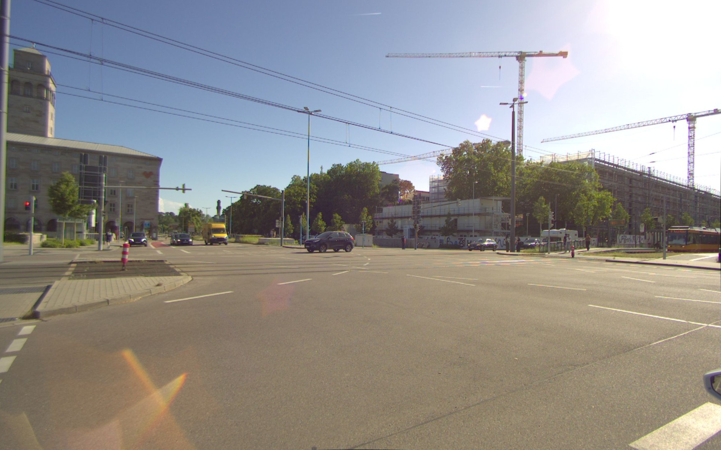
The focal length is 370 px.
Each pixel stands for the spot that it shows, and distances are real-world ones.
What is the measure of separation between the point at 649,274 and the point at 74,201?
4212cm

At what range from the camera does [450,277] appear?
11.3 metres

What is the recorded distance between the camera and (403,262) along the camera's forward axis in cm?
1668

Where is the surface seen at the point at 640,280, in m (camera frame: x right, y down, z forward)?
(9.16, 1.67, 12.21)

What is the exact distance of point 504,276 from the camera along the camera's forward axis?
39.0ft

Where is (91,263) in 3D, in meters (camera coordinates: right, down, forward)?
(-9.63, 1.21, 13.12)

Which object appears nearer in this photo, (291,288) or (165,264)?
(291,288)

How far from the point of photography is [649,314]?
6.80 m

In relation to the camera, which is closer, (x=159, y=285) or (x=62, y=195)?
(x=159, y=285)

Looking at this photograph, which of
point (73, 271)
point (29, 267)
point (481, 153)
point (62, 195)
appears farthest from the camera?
point (481, 153)

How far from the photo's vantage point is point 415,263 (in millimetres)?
15912

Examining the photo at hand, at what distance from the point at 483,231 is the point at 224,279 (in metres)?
61.9

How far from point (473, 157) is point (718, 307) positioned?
6991cm

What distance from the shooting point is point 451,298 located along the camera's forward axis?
7808 mm

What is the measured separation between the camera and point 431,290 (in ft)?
28.4

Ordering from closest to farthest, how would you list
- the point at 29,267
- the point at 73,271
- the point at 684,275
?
the point at 73,271
the point at 29,267
the point at 684,275

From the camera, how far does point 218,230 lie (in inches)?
1834

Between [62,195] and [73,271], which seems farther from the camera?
[62,195]

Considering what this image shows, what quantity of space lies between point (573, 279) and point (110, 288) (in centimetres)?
1257

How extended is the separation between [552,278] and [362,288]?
6.89 m

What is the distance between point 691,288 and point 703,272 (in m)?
7.67

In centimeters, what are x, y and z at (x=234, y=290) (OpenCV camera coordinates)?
(-268, 125, 772)

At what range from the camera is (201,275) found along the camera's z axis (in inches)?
402
